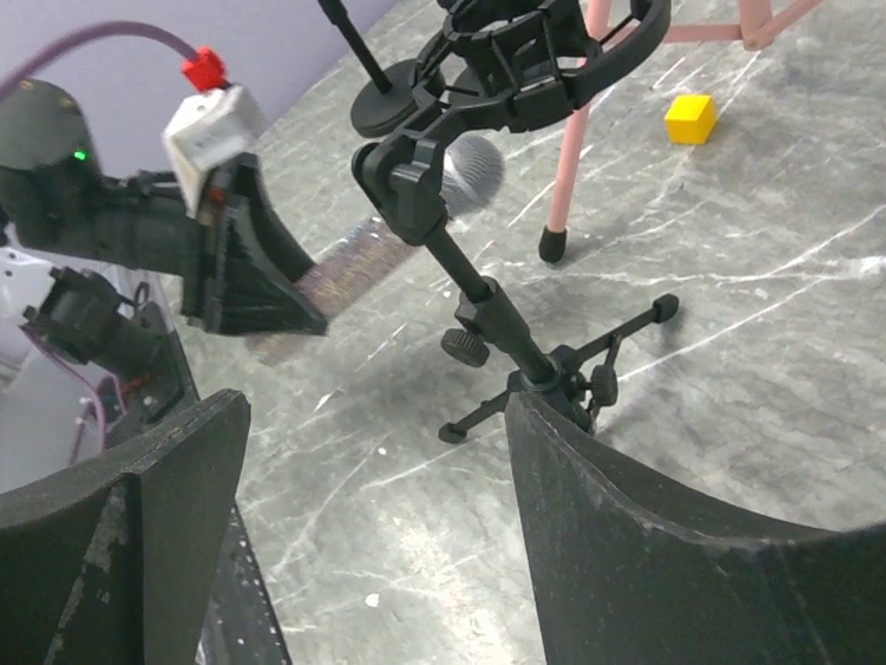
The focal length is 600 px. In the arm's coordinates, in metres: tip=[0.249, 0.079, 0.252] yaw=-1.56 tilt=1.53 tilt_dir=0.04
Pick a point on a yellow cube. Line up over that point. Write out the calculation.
Yellow cube: at (692, 118)
Where the gripper would land: (627, 606)
Gap right in the picture ≈ 0.123 m
Gap up in the picture ≈ 0.310 m
Picture right, in the arm's axes = (cos(yaw), sin(yaw)) = (cos(-1.56), sin(-1.56)) = (0.011, -1.000)
Picture up, in the arm's axes = (-sin(yaw), cos(yaw)) = (1.000, 0.011)
Move = gap right × picture right + gap up × picture up = 0.123 × (0.011, -1.000) + 0.310 × (1.000, 0.011) = (0.311, -0.120) m
New position = tip + move = (0.249, 0.079) + (0.311, -0.120) = (0.560, -0.041) m
Length of the move = √(0.311² + (-0.120)²) = 0.333 m
Lined up already (within 0.02 m)? 0.333 ≥ 0.02, so no
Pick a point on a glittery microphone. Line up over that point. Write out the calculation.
Glittery microphone: at (370, 252)
Where the gripper would land: (627, 606)
Gap right in the picture ≈ -0.097 m
Gap up in the picture ≈ 0.214 m
Picture right, in the arm's axes = (cos(yaw), sin(yaw)) = (cos(-1.56), sin(-1.56)) = (0.011, -1.000)
Picture up, in the arm's axes = (-sin(yaw), cos(yaw)) = (1.000, 0.011)
Move = gap right × picture right + gap up × picture up = -0.097 × (0.011, -1.000) + 0.214 × (1.000, 0.011) = (0.213, 0.099) m
New position = tip + move = (0.249, 0.079) + (0.213, 0.099) = (0.462, 0.178) m
Length of the move = √(0.213² + 0.099²) = 0.235 m
Lined up already (within 0.02 m)? 0.235 ≥ 0.02, so no
